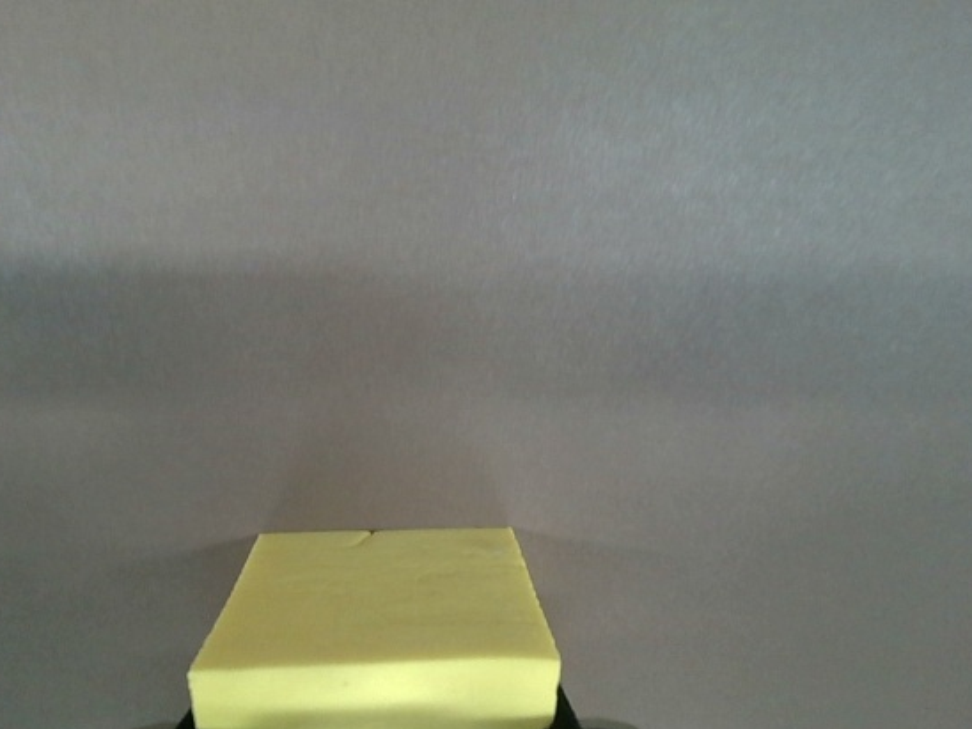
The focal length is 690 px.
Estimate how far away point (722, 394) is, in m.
0.17
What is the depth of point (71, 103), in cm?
14.3
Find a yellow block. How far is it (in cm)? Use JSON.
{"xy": [376, 673], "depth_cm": 11.1}
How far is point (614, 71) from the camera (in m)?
0.15
